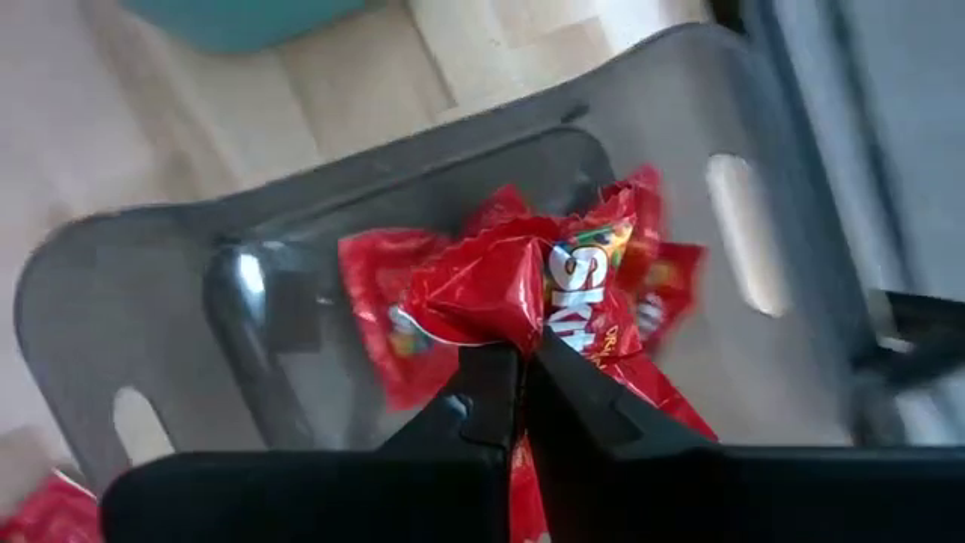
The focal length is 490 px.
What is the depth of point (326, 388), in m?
0.194
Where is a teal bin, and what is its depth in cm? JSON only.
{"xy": [222, 24], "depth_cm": 14.4}
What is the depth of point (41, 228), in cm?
17.1
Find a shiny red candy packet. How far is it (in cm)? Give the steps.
Position in the image: (380, 255)
Edges: (392, 230), (406, 407)
Size in pixels = √((406 − 392)² + (407 − 230)²) = 178 px
Physical size ≈ 6.9 cm
Depth = focal length × physical size / size in pixels = 490 × 6.9 / 178 = 19.0 cm
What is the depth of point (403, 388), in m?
0.189
